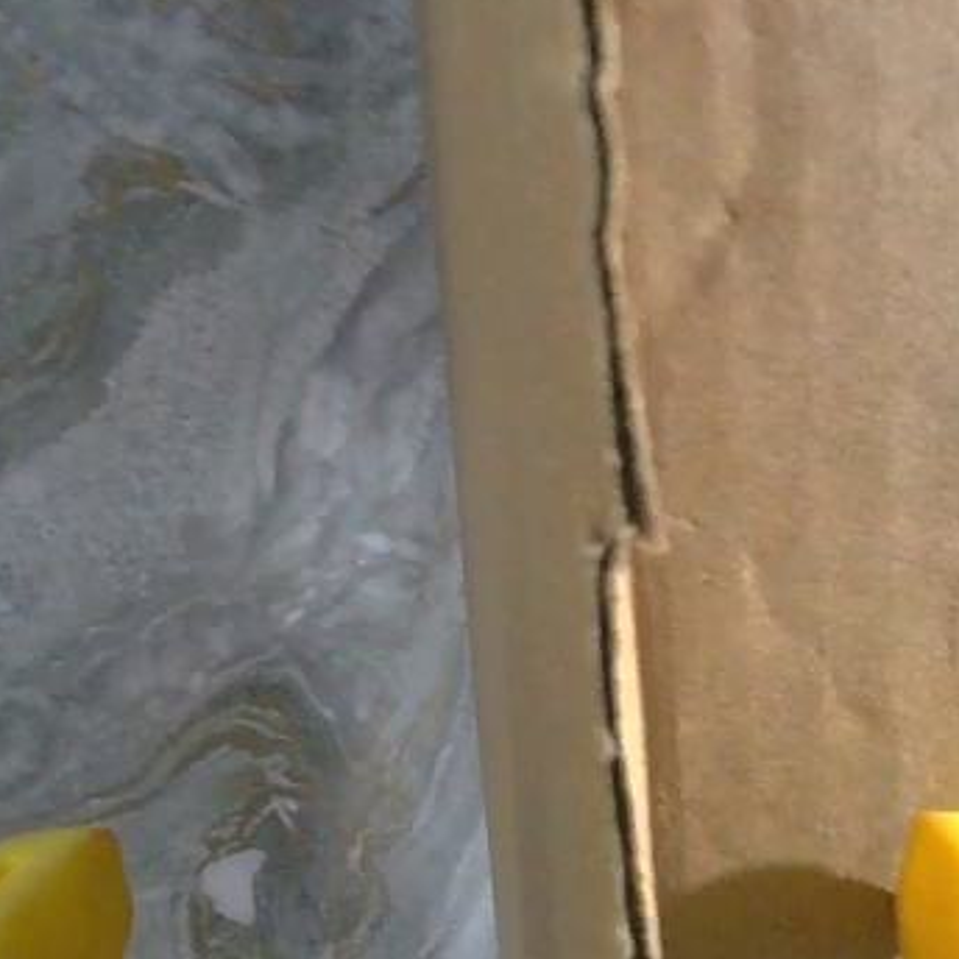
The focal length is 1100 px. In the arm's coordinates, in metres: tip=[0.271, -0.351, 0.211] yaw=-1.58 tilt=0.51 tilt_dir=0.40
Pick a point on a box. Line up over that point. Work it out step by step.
Box: pixel (818, 416)
Going straight down, the gripper lands at: (674, 625)
Error right in the picture: about 0.026 m
Error up in the picture: about 0.039 m
Picture right, in the arm's axes = (cos(yaw), sin(yaw)) = (cos(-1.58), sin(-1.58)) = (-0.009, -1.000)
Picture up, in the arm's axes = (-sin(yaw), cos(yaw)) = (1.000, -0.009)
Move = error right * picture right + error up * picture up = 0.026 * (-0.009, -1.000) + 0.039 * (1.000, -0.009) = (0.039, -0.026) m
Target = tip + move = (0.271, -0.351) + (0.039, -0.026) = (0.310, -0.377) m
Distance to move = sqrt(0.039^2 + (-0.026)^2) = 0.047 m
Lined up already (within 0.02 m)? 0.047 >= 0.02, so no
